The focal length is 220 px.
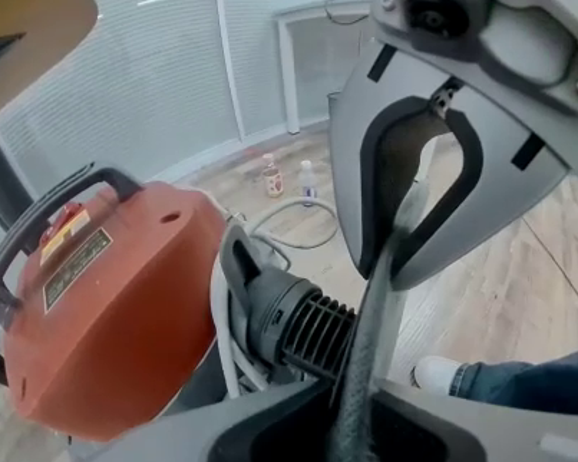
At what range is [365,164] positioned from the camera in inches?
3.84

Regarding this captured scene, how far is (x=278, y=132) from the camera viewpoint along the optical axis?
1466mm

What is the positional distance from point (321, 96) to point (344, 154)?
173.1cm

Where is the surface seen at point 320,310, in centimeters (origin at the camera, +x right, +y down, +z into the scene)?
(1.7, 4.4, 11.4)

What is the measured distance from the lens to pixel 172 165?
1.164 m

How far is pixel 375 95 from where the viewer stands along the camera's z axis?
8.5 centimetres

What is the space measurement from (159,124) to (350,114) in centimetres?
123.3

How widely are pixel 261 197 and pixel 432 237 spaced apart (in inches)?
34.57

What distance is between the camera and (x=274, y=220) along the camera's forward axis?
806 mm

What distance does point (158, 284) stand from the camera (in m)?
0.102

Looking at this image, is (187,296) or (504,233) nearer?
(187,296)

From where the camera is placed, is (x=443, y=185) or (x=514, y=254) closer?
(x=514, y=254)

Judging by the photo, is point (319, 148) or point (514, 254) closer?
point (514, 254)

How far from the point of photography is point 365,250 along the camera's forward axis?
11.0 centimetres

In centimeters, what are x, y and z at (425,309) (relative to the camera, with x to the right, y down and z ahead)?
(35.5, 20.0, 46.6)

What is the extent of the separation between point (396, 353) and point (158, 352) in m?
0.487

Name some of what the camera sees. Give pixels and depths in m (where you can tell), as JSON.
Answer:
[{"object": "dust bag", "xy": [375, 294], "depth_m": 0.093}, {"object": "orange vacuum cleaner", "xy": [112, 313]}]

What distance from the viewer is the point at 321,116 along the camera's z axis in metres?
1.623
